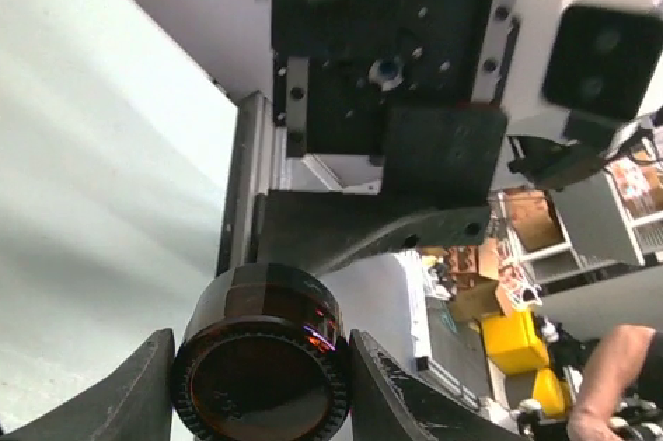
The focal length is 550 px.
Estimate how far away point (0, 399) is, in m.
0.409
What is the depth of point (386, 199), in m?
0.245
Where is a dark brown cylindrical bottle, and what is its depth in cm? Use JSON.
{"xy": [260, 378], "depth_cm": 13.5}
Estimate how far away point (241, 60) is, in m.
0.838
